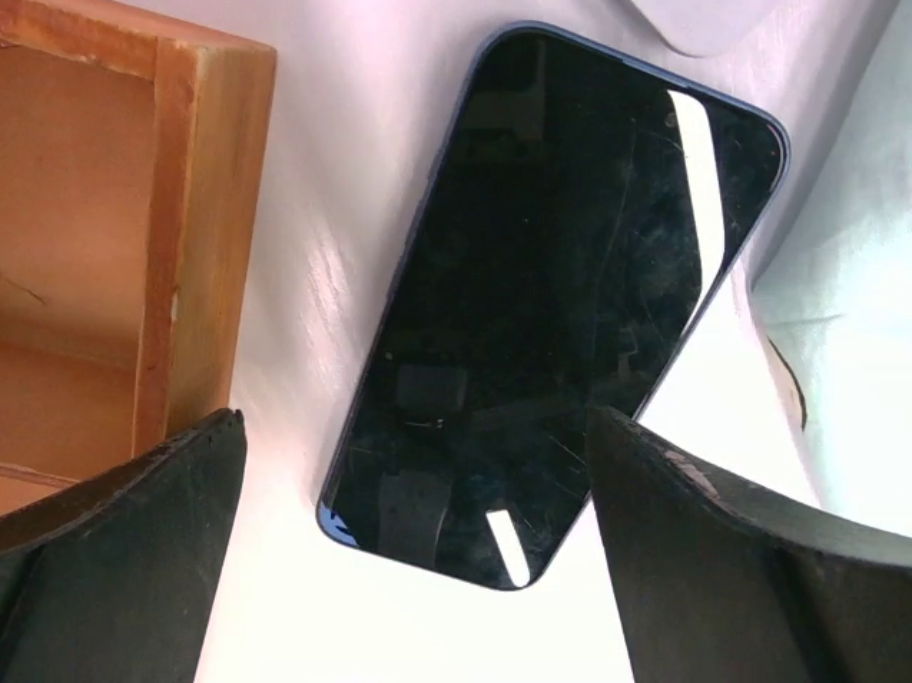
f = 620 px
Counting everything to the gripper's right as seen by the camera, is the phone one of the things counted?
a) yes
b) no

a

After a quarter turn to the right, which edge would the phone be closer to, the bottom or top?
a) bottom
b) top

a

